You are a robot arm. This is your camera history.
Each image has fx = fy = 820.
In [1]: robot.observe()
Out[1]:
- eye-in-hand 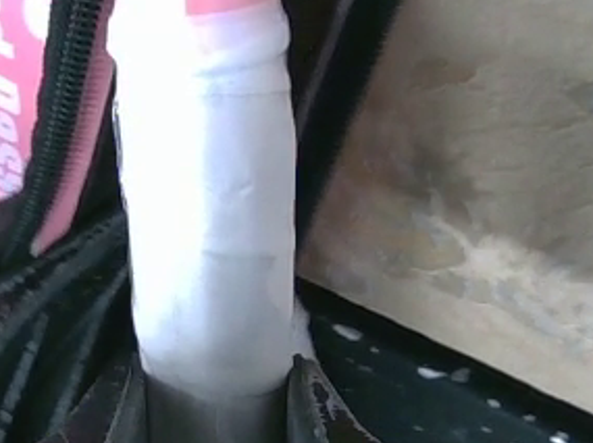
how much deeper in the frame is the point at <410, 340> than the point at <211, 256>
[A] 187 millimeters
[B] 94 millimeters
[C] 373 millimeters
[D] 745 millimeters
B
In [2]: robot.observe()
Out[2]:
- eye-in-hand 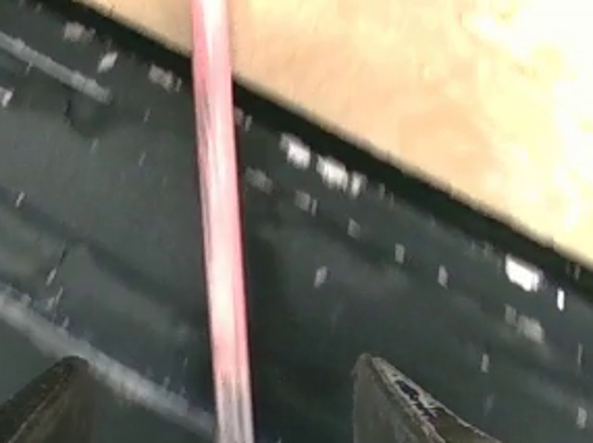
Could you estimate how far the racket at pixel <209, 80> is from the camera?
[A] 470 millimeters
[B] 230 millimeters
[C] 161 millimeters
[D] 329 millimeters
C
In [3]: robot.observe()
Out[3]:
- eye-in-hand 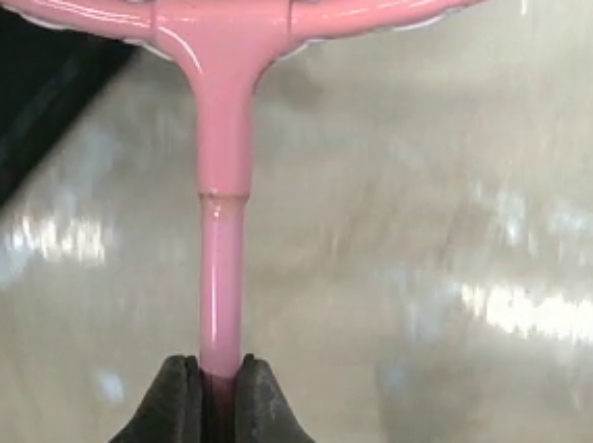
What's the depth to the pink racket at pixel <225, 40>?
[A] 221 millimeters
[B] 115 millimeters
B
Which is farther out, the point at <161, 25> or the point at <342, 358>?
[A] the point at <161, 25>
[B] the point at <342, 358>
B
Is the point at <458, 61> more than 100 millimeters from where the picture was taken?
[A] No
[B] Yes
B
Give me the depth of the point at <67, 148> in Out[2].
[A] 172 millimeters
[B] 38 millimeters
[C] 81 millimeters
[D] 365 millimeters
A
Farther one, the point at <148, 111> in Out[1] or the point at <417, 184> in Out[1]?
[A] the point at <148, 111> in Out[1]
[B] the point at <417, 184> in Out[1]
B
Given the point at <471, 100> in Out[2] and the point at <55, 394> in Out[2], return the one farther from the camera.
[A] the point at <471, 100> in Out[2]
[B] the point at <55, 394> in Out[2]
A
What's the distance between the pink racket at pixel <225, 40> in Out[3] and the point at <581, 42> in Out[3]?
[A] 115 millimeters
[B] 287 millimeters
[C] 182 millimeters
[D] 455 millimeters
A
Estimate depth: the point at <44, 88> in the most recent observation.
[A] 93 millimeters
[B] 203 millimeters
B
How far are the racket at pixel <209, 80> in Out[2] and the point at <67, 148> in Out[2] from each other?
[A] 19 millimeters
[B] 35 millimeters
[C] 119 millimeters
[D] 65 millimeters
B
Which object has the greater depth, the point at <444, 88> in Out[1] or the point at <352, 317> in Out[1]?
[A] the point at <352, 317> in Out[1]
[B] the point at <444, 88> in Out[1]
A
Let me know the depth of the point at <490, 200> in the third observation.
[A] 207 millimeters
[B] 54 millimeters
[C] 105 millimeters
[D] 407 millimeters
A
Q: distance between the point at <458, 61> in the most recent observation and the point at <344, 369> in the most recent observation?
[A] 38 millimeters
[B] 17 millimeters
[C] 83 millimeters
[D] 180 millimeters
C
